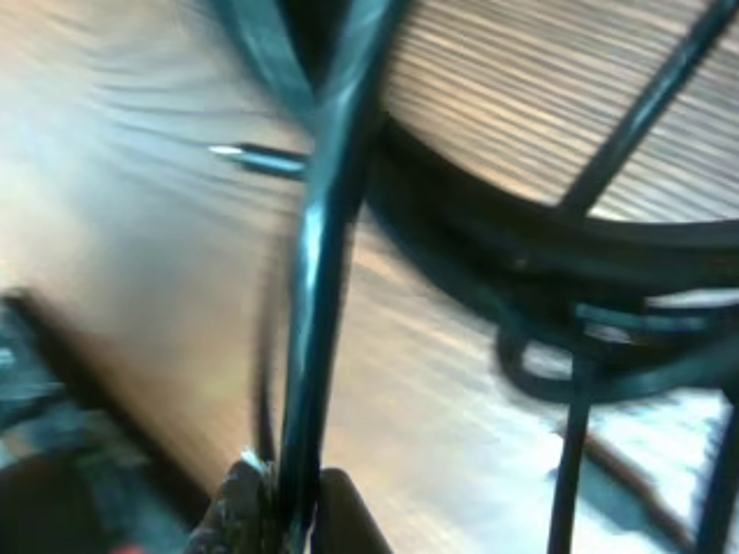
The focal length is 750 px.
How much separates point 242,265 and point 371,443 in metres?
0.075

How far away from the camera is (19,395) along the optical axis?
0.359 metres

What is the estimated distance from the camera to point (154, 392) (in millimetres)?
325

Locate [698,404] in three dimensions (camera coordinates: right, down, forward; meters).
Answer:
(0.073, 0.028, 0.176)

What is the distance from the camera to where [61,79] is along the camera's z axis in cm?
30.6

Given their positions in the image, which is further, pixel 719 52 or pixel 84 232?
pixel 84 232

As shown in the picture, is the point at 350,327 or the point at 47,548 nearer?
the point at 350,327

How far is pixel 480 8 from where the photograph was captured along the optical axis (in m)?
0.180

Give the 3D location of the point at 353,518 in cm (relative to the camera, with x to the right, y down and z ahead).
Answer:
(-0.2, 2.5, 7.9)

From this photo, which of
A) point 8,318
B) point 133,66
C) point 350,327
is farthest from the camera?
point 8,318

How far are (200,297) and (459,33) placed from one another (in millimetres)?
149

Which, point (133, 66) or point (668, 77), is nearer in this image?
point (668, 77)

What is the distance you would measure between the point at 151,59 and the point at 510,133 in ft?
0.477

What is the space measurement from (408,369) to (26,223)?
9.19 inches

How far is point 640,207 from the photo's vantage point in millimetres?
171

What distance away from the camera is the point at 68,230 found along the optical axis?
0.336m

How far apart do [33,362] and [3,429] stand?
1.36 inches

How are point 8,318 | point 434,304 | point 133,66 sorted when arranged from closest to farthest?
point 434,304
point 133,66
point 8,318

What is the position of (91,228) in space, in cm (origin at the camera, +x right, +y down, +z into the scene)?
(-12.3, -2.1, 32.1)

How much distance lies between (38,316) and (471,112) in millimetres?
281

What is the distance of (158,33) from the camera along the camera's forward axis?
0.843 ft

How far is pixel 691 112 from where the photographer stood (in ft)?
0.519

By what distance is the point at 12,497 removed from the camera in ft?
1.055
